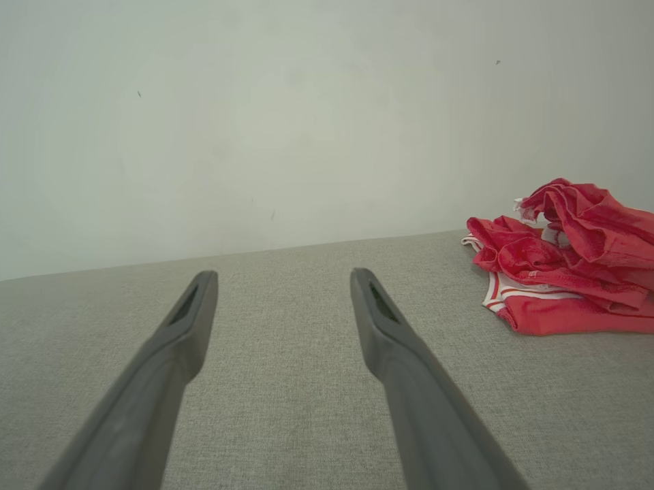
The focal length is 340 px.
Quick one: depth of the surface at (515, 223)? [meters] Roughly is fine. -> 0.39 meters
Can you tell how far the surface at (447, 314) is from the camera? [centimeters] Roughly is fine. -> 30 centimeters
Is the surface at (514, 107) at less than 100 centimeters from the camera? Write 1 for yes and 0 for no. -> 1
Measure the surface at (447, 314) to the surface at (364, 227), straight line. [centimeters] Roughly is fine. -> 36 centimeters
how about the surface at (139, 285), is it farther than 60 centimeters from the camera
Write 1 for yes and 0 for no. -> 0
